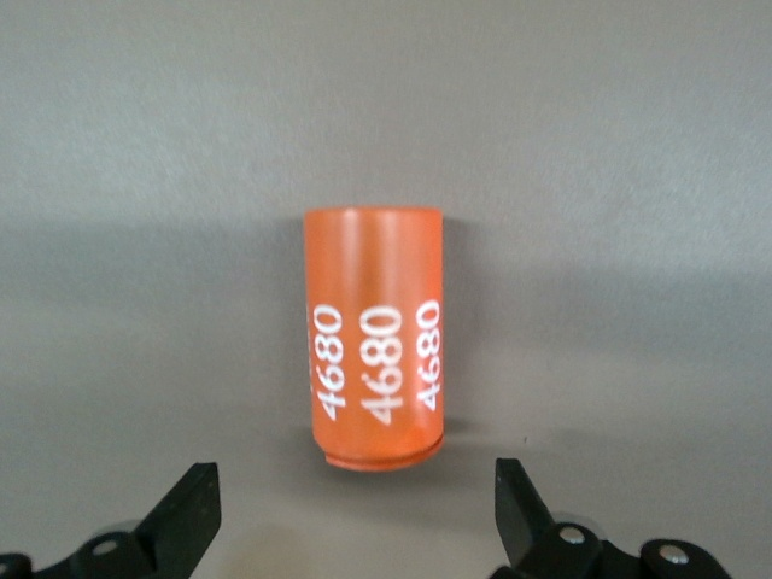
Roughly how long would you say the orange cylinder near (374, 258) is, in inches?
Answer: 3.2 in
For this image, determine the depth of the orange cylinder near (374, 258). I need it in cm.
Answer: 13.9 cm
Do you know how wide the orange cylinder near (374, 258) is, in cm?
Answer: 4.3 cm
